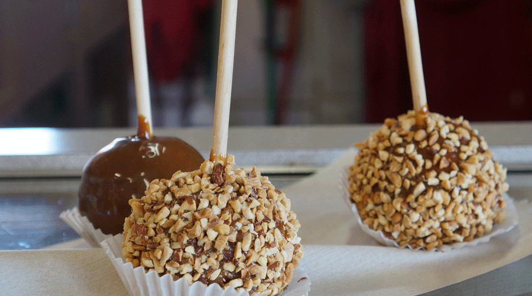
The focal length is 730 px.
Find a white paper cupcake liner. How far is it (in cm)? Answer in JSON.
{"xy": [445, 247], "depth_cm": 38.4}
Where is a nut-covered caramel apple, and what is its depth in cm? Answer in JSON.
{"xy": [427, 182], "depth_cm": 38.0}
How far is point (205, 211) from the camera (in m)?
0.313
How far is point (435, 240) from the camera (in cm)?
38.5
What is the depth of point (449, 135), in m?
0.392
